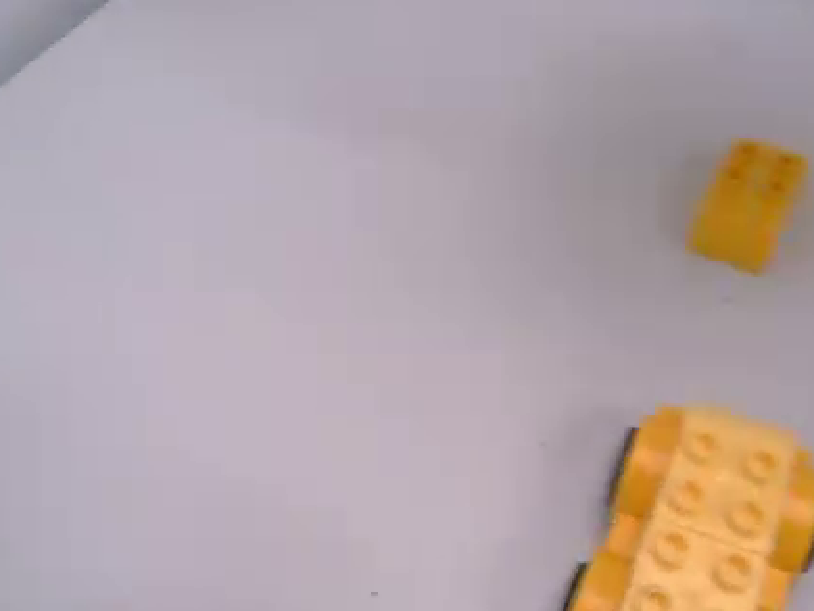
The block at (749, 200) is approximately 1.2 inches in width.
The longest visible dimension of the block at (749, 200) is 2.0 inches.
